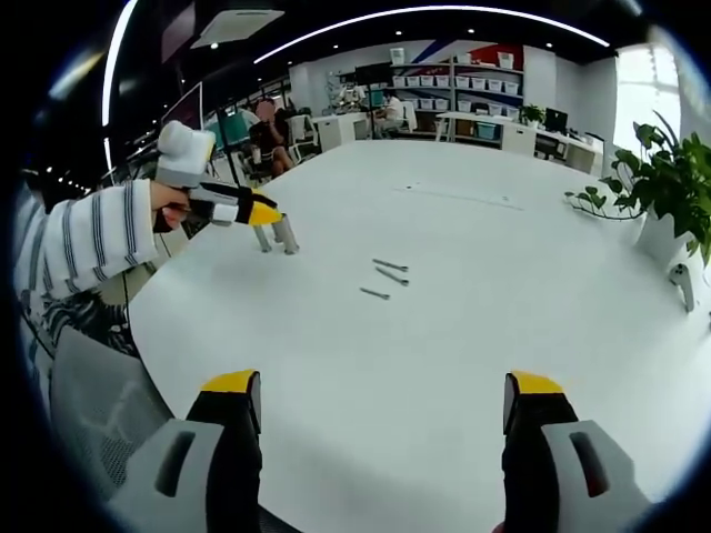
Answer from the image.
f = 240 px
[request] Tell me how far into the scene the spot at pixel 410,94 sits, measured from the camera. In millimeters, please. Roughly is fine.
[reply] Its depth is about 4115 mm.
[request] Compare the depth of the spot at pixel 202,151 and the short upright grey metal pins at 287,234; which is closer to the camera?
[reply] The nearer one is the spot at pixel 202,151.
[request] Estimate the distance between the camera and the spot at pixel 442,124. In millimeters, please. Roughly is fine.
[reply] Depth: 2571 mm.
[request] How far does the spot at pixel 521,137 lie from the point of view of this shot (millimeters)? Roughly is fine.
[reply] 1941 mm.
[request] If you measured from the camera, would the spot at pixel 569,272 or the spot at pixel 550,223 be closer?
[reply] The spot at pixel 569,272 is in front.
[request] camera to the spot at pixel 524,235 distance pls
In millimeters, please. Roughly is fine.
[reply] It's 338 mm away.
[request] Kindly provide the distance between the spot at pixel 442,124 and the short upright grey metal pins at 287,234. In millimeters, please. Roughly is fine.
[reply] Looks like 3106 mm.
